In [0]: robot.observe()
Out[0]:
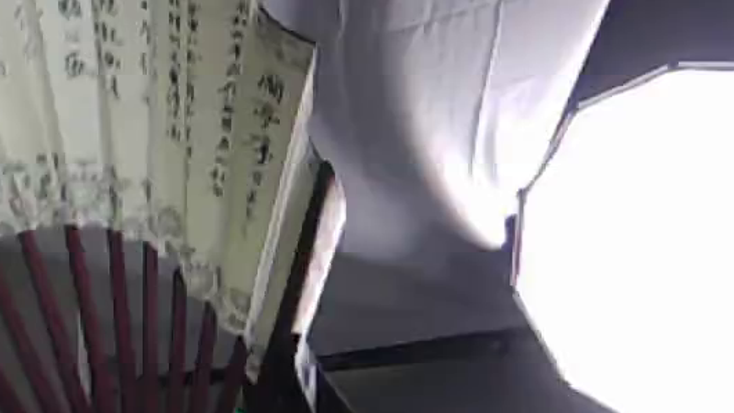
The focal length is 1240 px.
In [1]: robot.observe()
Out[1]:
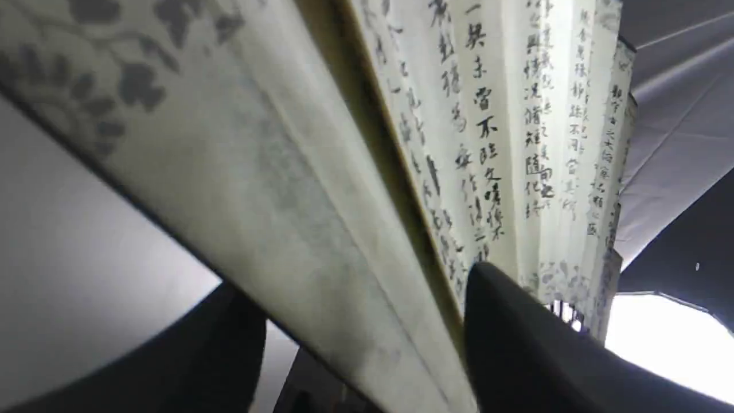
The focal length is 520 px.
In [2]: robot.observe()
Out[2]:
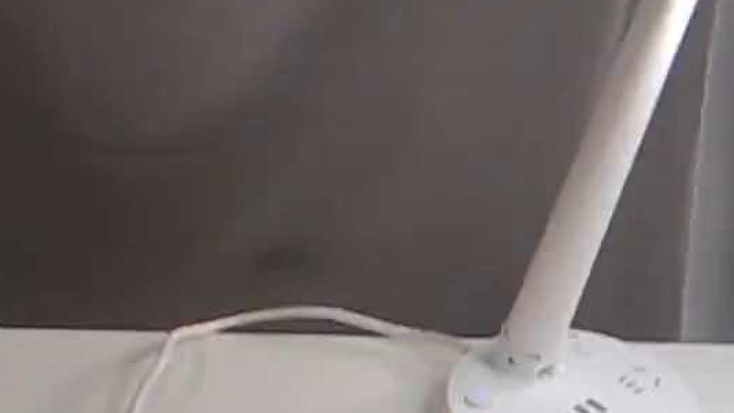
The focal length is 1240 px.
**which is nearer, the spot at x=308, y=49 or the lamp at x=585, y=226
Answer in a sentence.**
Between the spot at x=308, y=49 and the lamp at x=585, y=226, the one that comes first in depth is the lamp at x=585, y=226.

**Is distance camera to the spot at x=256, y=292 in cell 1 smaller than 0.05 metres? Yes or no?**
no

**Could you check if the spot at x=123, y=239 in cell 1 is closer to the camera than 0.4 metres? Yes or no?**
yes

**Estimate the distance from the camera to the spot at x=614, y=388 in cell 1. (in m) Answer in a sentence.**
The camera sees the spot at x=614, y=388 in cell 1 at a depth of 0.07 metres.

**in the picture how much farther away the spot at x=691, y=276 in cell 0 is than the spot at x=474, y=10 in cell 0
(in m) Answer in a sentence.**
Along the depth axis, the spot at x=691, y=276 in cell 0 lies beyond the spot at x=474, y=10 in cell 0 by 0.63 metres.

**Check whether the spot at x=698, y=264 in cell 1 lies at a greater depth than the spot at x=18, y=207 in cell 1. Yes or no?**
yes

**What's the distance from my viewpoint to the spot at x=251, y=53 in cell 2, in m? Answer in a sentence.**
The distance between the camera and the spot at x=251, y=53 in cell 2 comes out to 1.58 metres.

